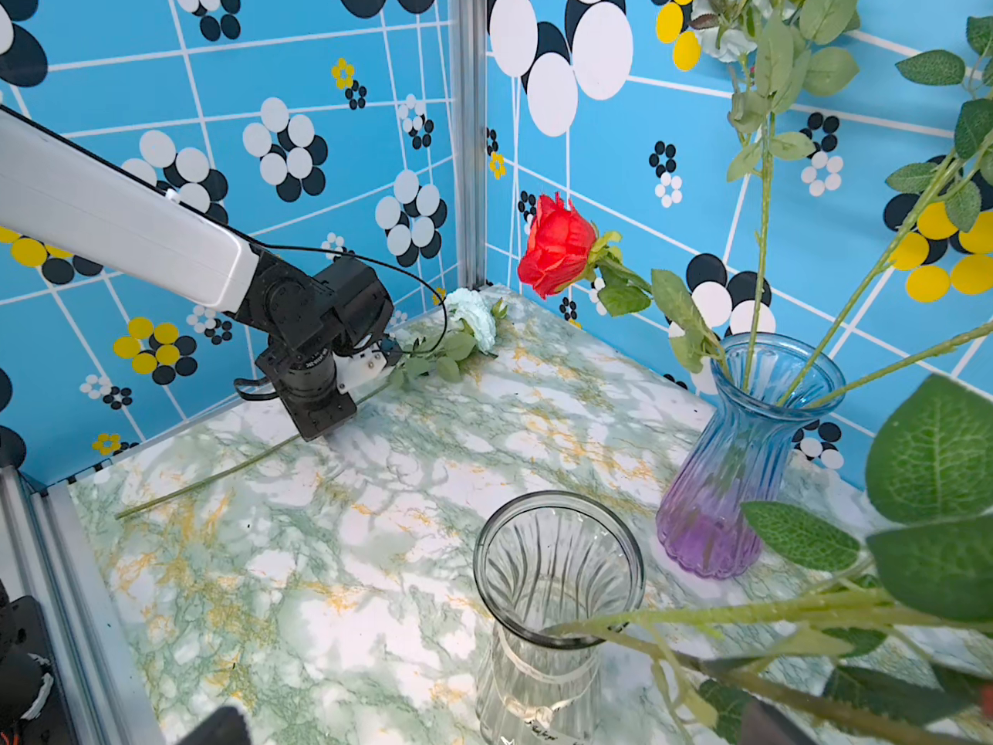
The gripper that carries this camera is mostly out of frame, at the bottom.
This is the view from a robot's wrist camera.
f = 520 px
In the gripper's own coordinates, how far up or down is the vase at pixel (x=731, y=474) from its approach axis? down 140 mm
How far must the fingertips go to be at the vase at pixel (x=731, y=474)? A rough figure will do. 422 mm
